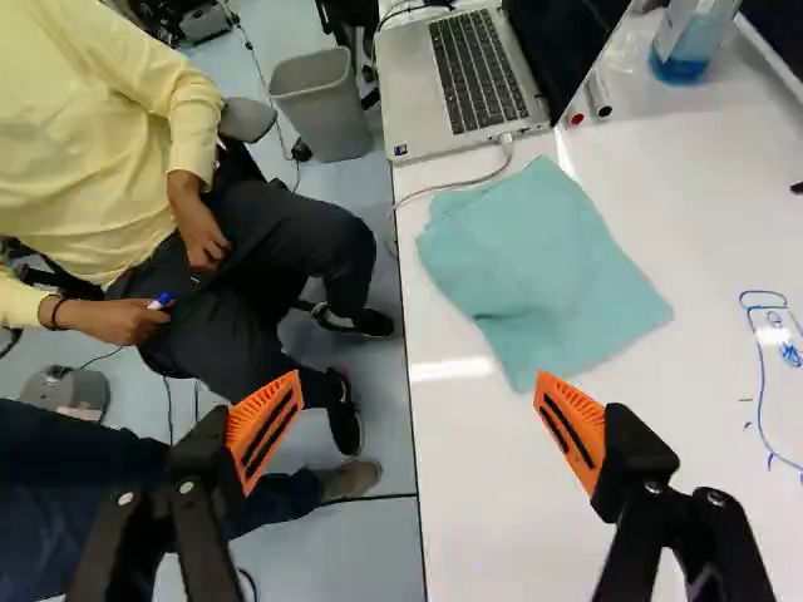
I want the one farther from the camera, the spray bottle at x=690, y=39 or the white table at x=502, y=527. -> The spray bottle.
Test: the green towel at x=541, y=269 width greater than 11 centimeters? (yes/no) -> Yes.
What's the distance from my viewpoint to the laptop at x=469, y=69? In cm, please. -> Approximately 45 centimeters.
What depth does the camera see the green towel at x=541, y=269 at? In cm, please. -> Approximately 31 centimeters.
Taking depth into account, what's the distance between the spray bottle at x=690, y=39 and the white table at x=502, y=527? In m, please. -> Approximately 0.59 meters.
